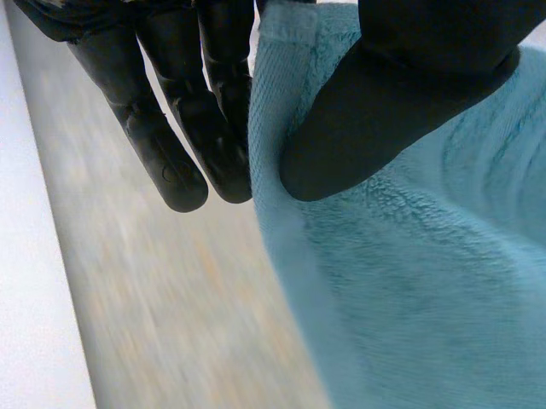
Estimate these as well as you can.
Give me the range from the camera to the point at (86, 226).
[A] 929 millimeters
[B] 598 millimeters
[B]
How far is the point at (24, 136) from where the picture was taken?
[A] 458 millimeters
[B] 676 millimeters
[B]
Compute the depth of the point at (107, 109) in camera coordinates.
[A] 1249 millimeters
[B] 709 millimeters
[B]
